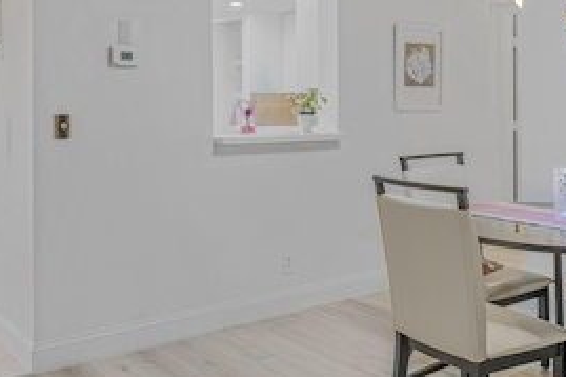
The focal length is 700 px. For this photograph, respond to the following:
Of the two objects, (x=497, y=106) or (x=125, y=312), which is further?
(x=497, y=106)

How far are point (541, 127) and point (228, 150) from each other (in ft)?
5.75

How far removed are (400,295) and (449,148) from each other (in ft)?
8.63

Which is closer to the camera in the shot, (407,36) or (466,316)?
(466,316)

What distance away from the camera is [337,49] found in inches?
171

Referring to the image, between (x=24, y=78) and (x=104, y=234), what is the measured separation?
861mm

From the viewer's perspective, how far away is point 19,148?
3.40 m

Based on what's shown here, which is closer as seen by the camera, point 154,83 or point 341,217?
point 154,83

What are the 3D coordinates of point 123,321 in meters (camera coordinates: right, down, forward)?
(-0.81, 0.66, 3.63)

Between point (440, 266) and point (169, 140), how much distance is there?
70.3 inches

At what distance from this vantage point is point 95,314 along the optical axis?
139 inches

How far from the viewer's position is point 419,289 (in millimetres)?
2522

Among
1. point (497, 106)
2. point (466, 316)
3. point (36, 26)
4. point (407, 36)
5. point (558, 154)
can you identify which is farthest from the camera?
point (497, 106)

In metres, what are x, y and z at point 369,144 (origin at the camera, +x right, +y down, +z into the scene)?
(0.56, -0.30, 4.58)

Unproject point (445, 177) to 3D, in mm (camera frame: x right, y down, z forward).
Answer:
(783, -63, 3451)

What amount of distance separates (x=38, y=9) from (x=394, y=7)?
2412 mm

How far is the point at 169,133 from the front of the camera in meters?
3.68

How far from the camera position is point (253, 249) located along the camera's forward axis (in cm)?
410

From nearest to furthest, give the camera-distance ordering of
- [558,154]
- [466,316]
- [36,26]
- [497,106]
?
1. [466,316]
2. [36,26]
3. [558,154]
4. [497,106]

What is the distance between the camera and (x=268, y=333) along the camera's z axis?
392 cm

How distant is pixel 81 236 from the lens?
3442 millimetres

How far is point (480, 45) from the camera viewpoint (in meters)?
5.17

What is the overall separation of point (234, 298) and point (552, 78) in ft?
7.04
